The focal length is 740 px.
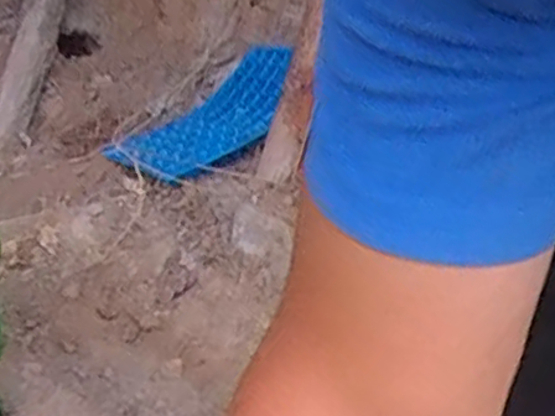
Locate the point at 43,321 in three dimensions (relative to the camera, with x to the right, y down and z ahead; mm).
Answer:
(-338, 164, 1062)

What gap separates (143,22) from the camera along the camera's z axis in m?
2.141

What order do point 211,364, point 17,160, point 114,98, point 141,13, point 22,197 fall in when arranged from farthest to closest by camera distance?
point 141,13
point 114,98
point 17,160
point 22,197
point 211,364

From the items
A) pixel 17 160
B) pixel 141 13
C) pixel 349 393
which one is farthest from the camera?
pixel 141 13

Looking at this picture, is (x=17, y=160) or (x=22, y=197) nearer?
(x=22, y=197)

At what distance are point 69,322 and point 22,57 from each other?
1.178m

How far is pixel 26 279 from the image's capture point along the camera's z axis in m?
1.124

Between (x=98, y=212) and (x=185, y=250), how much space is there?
0.600ft

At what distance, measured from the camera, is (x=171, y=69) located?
6.915 feet

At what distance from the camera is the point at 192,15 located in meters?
2.195

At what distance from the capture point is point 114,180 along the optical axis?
1.457 meters

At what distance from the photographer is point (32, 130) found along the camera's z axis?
1739mm

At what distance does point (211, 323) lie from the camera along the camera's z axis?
1.161 metres

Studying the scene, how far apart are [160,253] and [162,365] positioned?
0.283m

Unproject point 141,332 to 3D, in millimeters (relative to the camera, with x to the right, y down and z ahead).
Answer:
(-207, 190, 1121)

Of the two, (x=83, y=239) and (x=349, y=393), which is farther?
(x=83, y=239)

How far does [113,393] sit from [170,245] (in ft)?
1.263

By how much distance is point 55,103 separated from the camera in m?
1.877

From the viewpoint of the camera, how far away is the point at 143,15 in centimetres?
214.0

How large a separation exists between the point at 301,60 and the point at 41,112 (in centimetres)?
77.3

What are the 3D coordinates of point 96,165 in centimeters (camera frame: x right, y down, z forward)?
(-37.9, -8.9, 153.5)

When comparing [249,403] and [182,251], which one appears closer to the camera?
[249,403]

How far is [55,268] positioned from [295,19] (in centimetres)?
105.8
